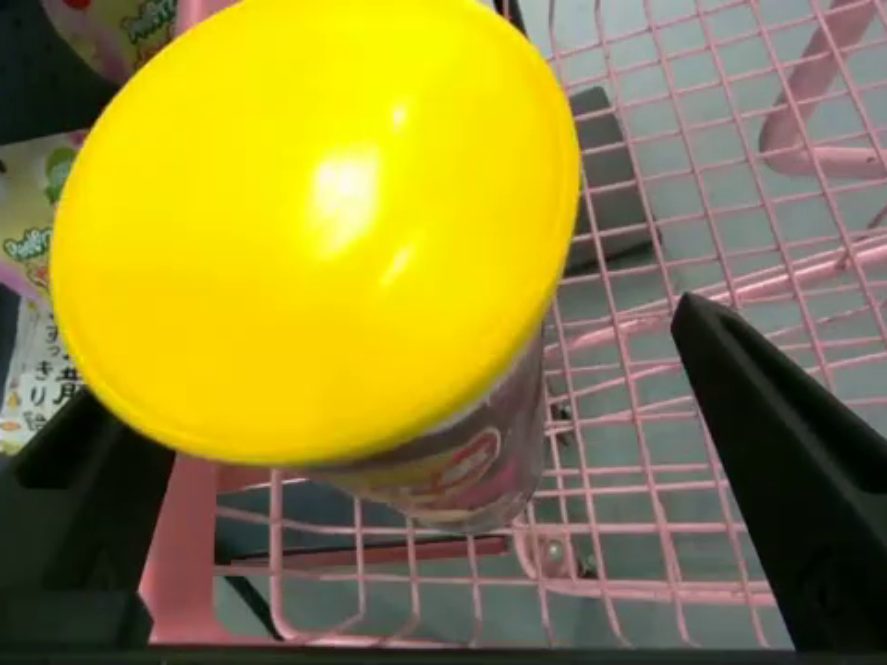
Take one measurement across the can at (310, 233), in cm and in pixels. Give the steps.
Physical span ≈ 6.8 cm
Opposite edges: (54, 233), (570, 233)
Span in the image = 570 - 54 = 516 px
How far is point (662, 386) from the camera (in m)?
0.817
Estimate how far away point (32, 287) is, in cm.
37.3
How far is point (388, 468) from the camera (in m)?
0.084
